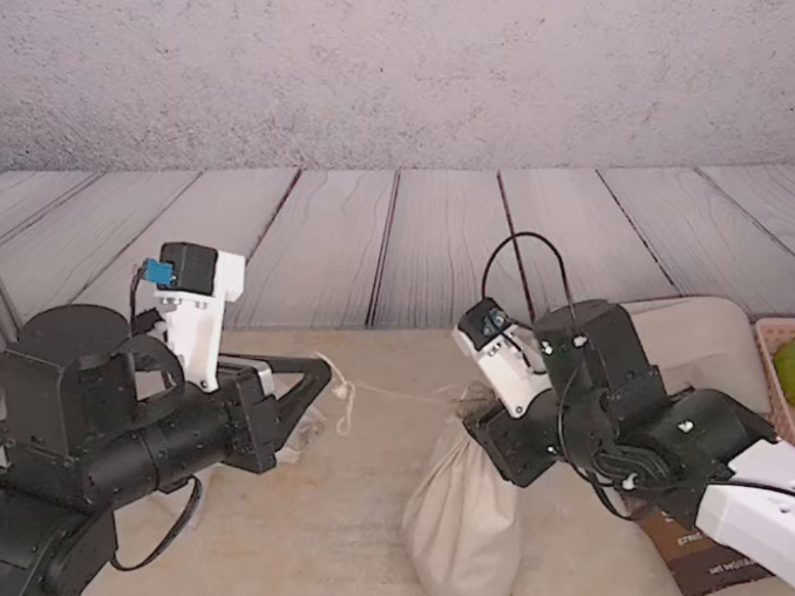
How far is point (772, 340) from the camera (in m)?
1.14
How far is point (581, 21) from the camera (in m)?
0.95
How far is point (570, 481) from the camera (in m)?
1.07
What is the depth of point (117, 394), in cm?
48.4
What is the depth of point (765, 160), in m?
1.08
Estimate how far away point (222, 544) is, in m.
1.02
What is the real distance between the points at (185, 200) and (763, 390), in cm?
75.7
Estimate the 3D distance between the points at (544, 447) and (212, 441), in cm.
26.7
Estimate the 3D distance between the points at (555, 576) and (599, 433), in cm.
41.2
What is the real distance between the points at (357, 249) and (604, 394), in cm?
62.8
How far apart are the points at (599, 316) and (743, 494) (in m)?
0.15
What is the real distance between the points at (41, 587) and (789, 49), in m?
0.93
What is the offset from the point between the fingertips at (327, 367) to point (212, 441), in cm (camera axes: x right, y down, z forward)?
-6.7, 4.9, -8.1
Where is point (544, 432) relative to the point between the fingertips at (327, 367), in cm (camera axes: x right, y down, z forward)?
16.4, 4.8, 4.5
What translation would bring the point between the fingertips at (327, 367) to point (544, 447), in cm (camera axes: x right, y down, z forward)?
16.5, 6.0, 5.2
